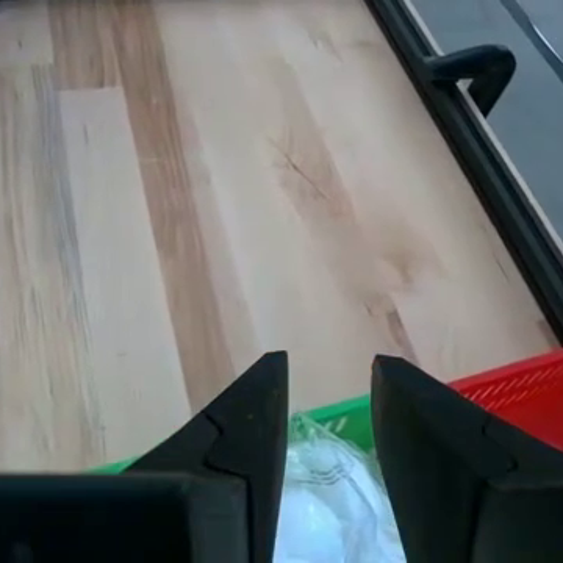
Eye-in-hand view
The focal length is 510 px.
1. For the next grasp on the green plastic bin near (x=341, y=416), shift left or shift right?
Relative to my fingers, the green plastic bin near (x=341, y=416) is on my right.
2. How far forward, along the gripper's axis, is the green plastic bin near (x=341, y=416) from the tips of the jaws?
The along-axis distance from the fingertips to the green plastic bin near (x=341, y=416) works out to 8.7cm.
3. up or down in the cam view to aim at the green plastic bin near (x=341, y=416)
For pointing at the green plastic bin near (x=341, y=416), the required shift in the wrist image is down.
